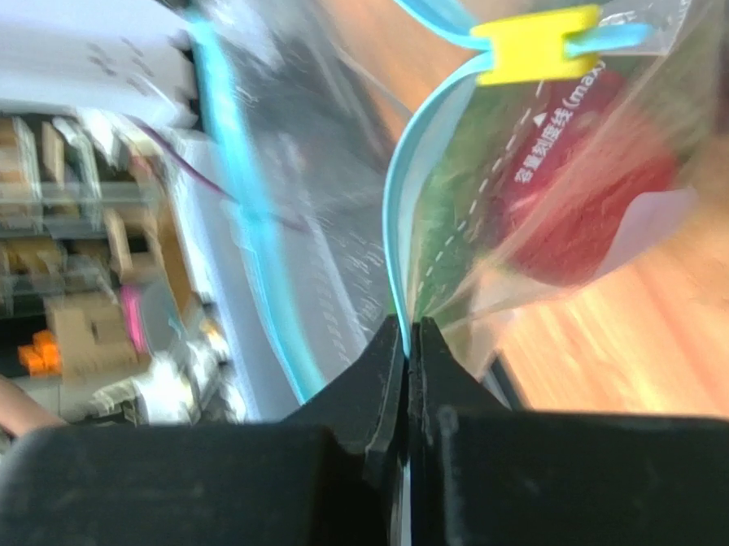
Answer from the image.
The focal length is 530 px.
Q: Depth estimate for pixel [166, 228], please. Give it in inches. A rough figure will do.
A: 60in
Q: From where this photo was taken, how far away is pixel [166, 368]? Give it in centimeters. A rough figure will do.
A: 111cm
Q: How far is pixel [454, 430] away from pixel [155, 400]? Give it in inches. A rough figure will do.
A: 45in
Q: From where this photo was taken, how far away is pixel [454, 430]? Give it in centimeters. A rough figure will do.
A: 4cm
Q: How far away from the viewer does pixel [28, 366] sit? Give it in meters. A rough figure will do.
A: 3.87m
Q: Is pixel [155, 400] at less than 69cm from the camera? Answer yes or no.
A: no
